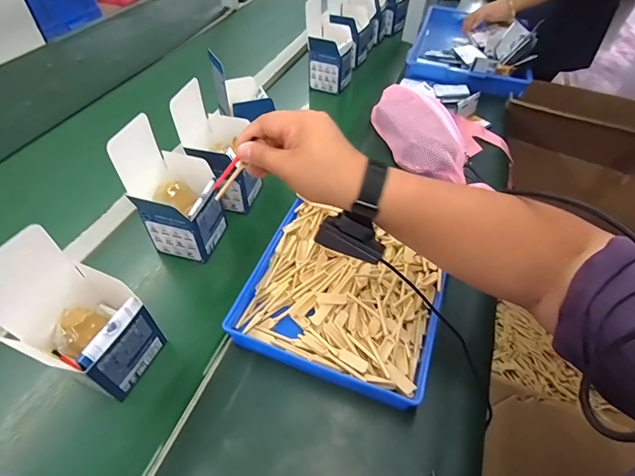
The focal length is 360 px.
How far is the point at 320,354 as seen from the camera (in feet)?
1.358

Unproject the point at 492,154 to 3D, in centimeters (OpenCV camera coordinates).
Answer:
(35.0, -16.7, 72.7)

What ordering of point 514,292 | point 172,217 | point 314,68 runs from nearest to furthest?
point 514,292
point 172,217
point 314,68

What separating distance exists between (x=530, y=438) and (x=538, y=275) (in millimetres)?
364

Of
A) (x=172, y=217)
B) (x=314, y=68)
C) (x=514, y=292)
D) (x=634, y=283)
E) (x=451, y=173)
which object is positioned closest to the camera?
(x=634, y=283)

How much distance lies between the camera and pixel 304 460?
372 mm

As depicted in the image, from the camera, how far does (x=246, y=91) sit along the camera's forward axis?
664 millimetres

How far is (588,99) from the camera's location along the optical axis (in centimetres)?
114.5

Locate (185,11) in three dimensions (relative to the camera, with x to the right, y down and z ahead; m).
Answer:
(-0.393, -0.674, 1.077)

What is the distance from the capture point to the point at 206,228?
50.8 cm

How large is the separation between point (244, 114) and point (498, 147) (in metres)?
0.499

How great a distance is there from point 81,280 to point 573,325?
474 millimetres

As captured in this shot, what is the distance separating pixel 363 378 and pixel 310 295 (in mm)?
122

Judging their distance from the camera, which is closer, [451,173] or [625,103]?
[451,173]

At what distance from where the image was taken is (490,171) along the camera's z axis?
730 millimetres

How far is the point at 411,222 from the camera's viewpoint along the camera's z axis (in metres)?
0.371

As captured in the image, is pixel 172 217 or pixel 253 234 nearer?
pixel 172 217

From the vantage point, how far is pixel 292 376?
1.379ft

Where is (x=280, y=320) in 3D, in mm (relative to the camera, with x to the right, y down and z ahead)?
(-47, 104, 455)

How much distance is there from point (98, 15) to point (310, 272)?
100.61 inches

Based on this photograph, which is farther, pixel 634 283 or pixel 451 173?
pixel 451 173

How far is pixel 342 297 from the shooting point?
44.2 cm

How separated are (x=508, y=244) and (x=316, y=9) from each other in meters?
0.713
